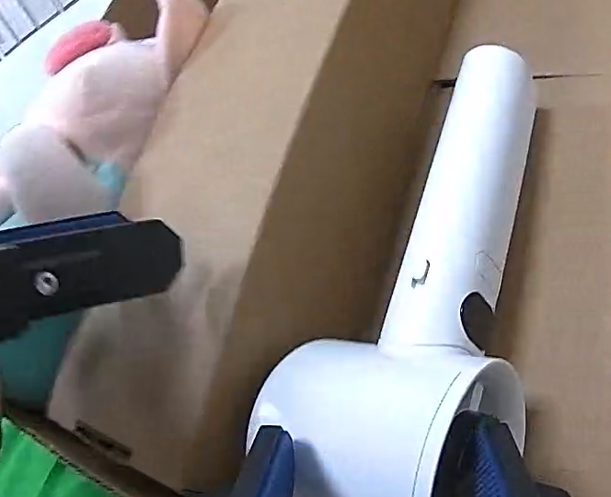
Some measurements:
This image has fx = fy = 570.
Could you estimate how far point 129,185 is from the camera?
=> About 200 millimetres.
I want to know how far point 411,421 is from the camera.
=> About 105 millimetres.
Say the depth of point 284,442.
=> About 106 millimetres.
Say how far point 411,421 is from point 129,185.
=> About 140 millimetres.
